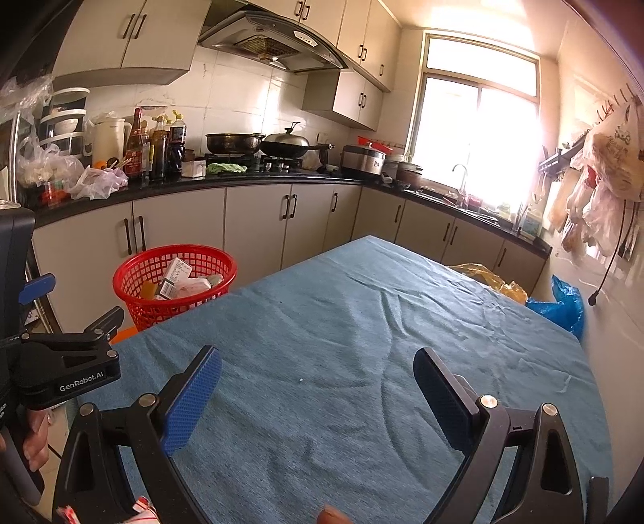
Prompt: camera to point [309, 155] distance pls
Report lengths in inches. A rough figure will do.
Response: 66

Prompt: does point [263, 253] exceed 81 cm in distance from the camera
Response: Yes

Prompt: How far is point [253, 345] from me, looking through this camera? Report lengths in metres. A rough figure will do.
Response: 0.25

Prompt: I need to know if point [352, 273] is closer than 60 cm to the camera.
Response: Yes

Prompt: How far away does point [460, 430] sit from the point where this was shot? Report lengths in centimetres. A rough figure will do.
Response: 6

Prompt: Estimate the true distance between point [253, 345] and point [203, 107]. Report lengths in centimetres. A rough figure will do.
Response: 143

